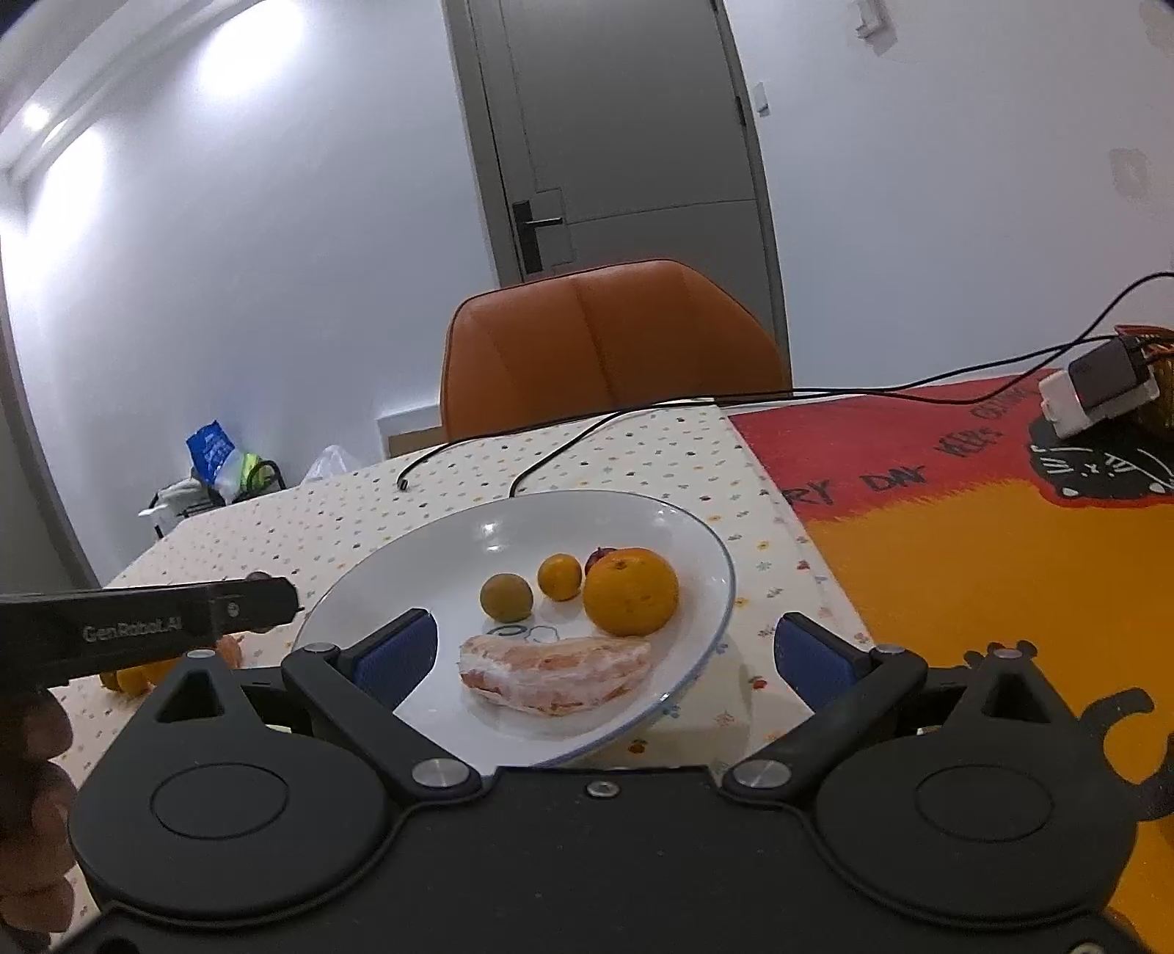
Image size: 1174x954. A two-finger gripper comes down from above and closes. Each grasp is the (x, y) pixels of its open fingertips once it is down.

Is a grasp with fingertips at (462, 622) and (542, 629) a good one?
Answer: No

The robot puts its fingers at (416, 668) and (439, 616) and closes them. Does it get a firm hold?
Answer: No

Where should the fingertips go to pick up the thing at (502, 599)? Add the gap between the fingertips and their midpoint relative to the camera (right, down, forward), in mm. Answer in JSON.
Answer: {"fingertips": [[472, 608], [550, 613]], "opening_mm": 45, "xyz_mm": [-48, 64, 275]}

